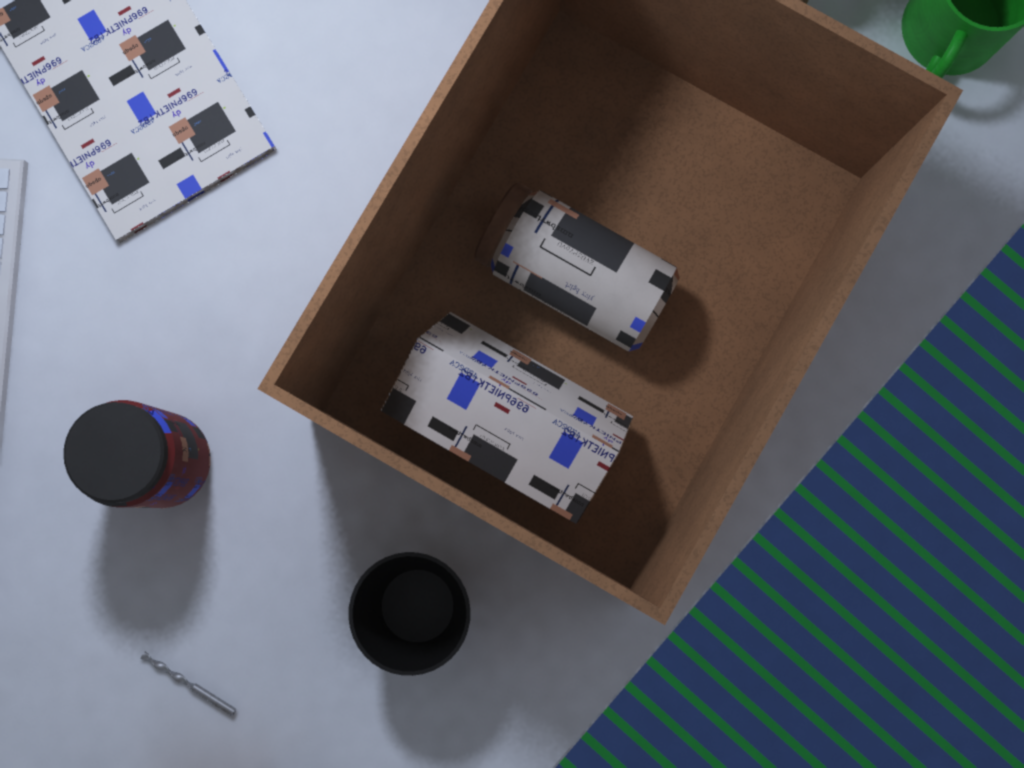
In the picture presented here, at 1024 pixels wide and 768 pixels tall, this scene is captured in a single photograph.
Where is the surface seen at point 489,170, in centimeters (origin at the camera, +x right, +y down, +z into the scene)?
(-1.8, -17.5, 108.5)

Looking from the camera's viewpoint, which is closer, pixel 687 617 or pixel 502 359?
pixel 502 359

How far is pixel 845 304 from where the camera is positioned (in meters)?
1.077

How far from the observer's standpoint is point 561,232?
100.4cm

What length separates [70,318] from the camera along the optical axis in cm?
107.6

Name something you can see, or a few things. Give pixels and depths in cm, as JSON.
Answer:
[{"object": "jar", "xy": [136, 456], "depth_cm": 92.7}]

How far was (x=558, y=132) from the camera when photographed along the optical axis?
3.570 ft

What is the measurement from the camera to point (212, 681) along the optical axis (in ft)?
3.437

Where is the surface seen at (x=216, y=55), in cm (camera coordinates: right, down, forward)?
(-24.2, -27.0, 108.6)

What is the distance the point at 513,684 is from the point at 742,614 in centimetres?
80.1

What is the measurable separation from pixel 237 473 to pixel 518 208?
31.0 cm

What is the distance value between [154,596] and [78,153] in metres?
0.364

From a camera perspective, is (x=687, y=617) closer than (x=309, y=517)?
No

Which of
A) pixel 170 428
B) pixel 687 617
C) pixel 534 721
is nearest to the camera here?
pixel 170 428

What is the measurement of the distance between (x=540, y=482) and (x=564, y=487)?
0.059 ft

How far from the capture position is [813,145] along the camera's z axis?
1.073 meters

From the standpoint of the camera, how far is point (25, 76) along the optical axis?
1.084 meters

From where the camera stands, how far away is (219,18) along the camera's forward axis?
3.613 ft
